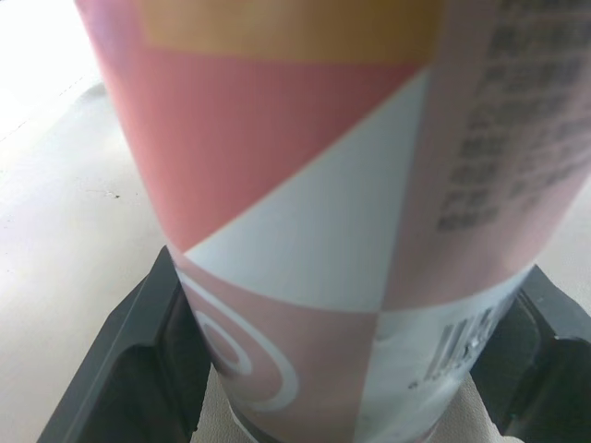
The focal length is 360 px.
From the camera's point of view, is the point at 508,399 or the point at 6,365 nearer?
the point at 508,399

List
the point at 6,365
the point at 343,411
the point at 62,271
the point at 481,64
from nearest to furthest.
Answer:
the point at 481,64, the point at 343,411, the point at 6,365, the point at 62,271

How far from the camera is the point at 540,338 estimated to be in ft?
0.186

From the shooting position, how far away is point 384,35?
0.105 ft

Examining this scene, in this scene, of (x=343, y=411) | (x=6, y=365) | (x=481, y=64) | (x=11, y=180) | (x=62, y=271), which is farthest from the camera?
(x=11, y=180)

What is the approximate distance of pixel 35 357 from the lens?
97 millimetres

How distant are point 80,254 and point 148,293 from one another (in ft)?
0.272

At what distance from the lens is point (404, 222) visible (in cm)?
4.3

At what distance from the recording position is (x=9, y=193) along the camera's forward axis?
0.532 ft

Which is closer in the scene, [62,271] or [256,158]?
[256,158]

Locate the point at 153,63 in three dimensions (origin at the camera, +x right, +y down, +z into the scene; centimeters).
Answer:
(-1.6, -1.7, 3.9)

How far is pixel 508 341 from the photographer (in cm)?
6.2

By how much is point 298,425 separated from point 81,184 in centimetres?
15.2

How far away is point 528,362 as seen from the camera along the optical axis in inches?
2.31

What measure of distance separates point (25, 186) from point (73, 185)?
2.4cm

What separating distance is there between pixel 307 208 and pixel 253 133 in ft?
0.034

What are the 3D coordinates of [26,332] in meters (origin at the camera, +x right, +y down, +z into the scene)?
(-0.078, 0.032, 0.103)

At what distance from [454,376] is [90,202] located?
0.150 metres

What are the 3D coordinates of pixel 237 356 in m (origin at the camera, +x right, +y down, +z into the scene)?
(-0.009, 0.022, 0.058)

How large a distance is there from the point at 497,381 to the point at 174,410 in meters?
0.058

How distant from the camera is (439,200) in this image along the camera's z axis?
0.042 metres

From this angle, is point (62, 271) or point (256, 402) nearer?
point (256, 402)

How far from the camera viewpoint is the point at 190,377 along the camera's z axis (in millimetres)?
65
